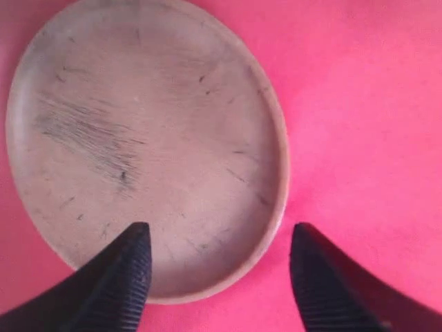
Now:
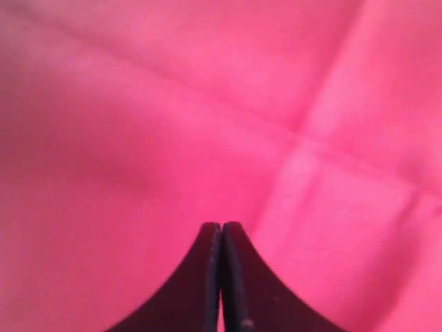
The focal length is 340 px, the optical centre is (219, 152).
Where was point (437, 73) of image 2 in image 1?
out of view
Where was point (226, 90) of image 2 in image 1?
out of view
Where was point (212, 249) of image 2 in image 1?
on the gripper
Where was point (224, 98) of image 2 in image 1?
out of view
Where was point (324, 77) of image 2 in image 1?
out of view
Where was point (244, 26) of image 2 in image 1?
out of view
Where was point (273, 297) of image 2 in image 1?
on the gripper
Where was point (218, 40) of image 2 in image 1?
out of view
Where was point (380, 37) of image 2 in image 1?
out of view
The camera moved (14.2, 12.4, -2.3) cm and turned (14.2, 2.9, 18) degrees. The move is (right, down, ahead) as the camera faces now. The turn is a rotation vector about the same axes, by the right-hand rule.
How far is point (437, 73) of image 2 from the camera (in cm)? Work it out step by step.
Same point in image 1: out of view, so can't triangulate
Depth by eye: about 13.5 cm
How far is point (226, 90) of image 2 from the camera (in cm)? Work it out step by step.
Same point in image 1: out of view, so can't triangulate
Depth by eye: about 15.4 cm
